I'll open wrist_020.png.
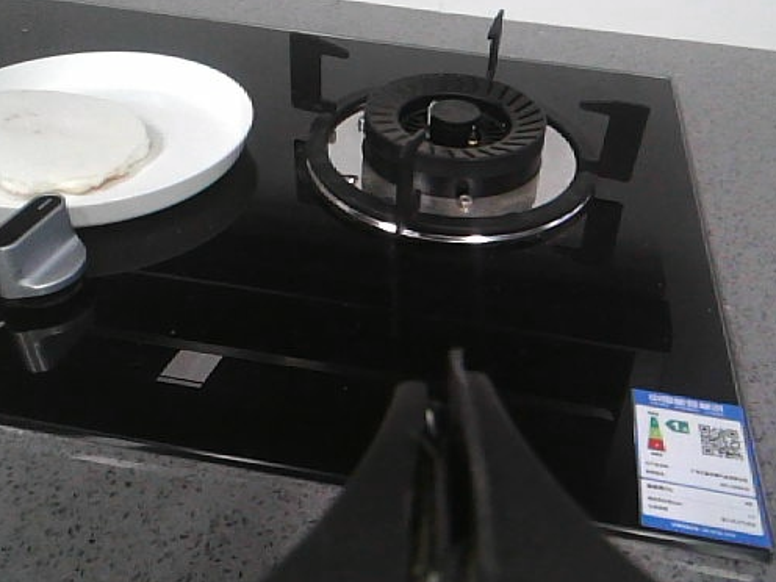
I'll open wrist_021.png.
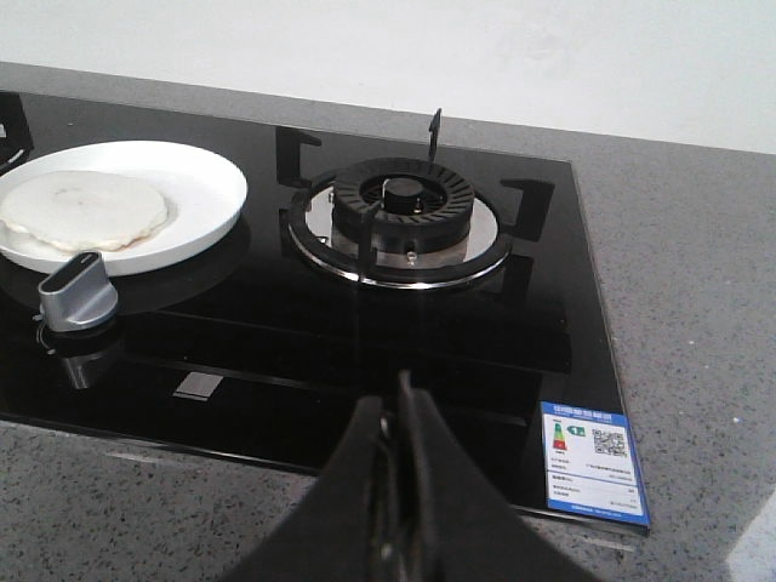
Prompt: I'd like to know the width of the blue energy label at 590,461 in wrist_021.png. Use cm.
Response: 4.8 centimeters

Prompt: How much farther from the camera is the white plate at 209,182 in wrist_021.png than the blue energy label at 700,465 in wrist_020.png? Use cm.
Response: 19.3 centimeters

